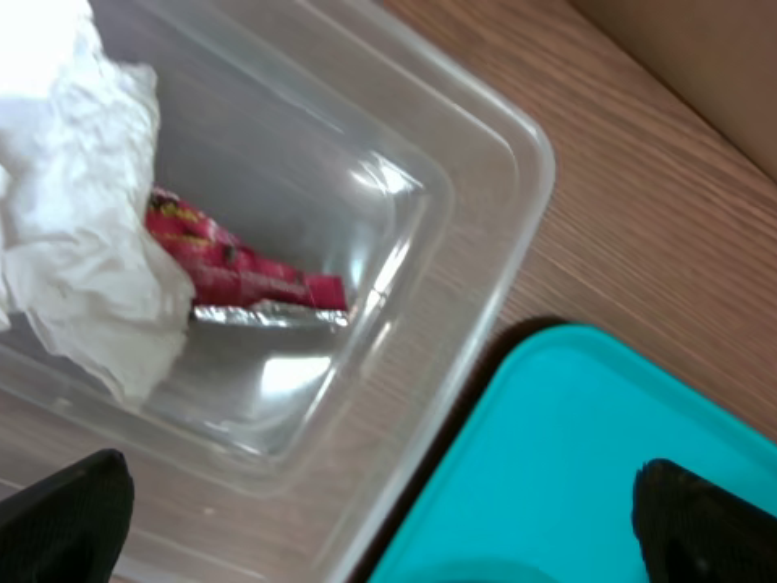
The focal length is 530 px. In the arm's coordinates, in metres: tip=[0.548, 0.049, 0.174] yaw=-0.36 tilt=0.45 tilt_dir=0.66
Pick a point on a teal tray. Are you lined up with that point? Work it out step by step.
Teal tray: pixel (518, 519)
Going straight down, the gripper lands at: (297, 332)
Offset right in the picture ≈ 0.127 m
Offset up in the picture ≈ -0.111 m
Picture right, in the arm's axes = (cos(yaw), sin(yaw)) = (cos(-0.36), sin(-0.36)) = (0.936, -0.352)
Picture up, in the arm's axes = (-sin(yaw), cos(yaw)) = (0.352, 0.936)
Move = offset right × picture right + offset up × picture up = 0.127 × (0.936, -0.352) + (-0.111) × (0.352, 0.936) = (0.080, -0.149) m
Goal = tip + move = (0.548, 0.049) + (0.080, -0.149) = (0.628, -0.100) m
Length of the move = √(0.080² + (-0.149)²) = 0.169 m
Lined up (within 0.02 m)? 0.169 ≥ 0.02, so no
